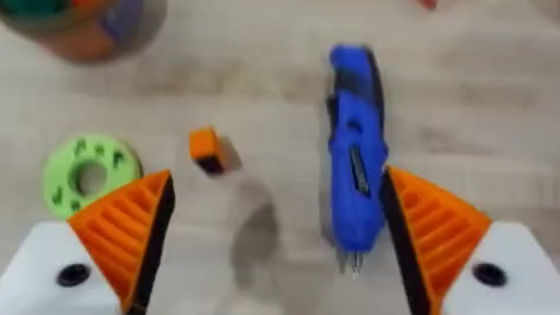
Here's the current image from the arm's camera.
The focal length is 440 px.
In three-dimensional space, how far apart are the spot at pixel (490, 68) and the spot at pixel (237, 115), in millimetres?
265mm

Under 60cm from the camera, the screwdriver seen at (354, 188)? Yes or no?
yes

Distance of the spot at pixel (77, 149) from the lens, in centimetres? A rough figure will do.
41cm

